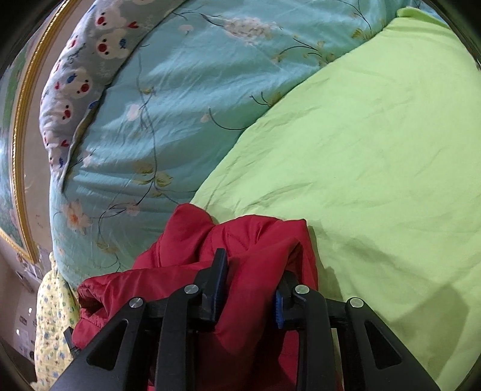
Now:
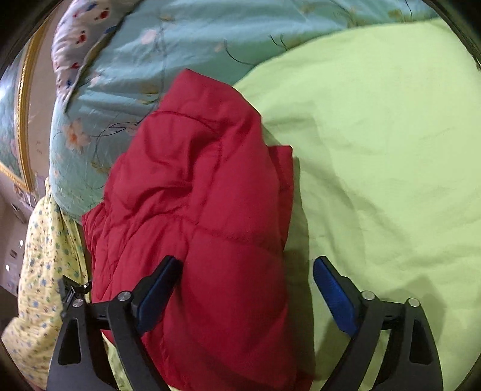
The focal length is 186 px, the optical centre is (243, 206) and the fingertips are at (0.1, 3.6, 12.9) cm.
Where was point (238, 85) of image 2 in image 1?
[231, 154]
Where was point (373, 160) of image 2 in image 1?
[380, 211]
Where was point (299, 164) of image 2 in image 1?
[314, 232]
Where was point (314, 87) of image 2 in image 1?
[308, 144]
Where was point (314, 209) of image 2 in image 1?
[336, 271]
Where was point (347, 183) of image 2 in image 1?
[361, 240]
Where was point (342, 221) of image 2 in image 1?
[365, 275]
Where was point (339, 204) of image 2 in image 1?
[359, 261]
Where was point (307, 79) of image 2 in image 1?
[299, 136]
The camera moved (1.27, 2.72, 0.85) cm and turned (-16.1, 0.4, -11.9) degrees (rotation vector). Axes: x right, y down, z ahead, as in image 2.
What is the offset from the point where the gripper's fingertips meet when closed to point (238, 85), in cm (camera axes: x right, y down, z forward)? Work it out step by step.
Same point in image 1: (231, 154)
Lens distortion: too large to triangulate
Depth ≈ 24.9 cm
Right of the camera ≈ -0.8 cm
Down from the camera ≈ -19.1 cm
From the fingertips = (right, down, depth) - fingertips = (-0.8, -19.1, 24.9) - (0.1, 3.6, 12.9) = (-0.9, -22.7, 12.0) cm
Between the fingers? no
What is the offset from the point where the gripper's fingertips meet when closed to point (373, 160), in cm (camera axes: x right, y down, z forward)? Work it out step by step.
Same point in image 1: (380, 211)
Lens distortion: too large to triangulate
Depth ≈ 11.0 cm
Right of the camera ≈ 9.6 cm
Down from the camera ≈ -3.4 cm
From the fingertips = (right, down, depth) - fingertips = (9.6, -3.4, 11.0) - (0.1, 3.6, 12.9) = (9.5, -7.0, -1.9) cm
Between the fingers? no
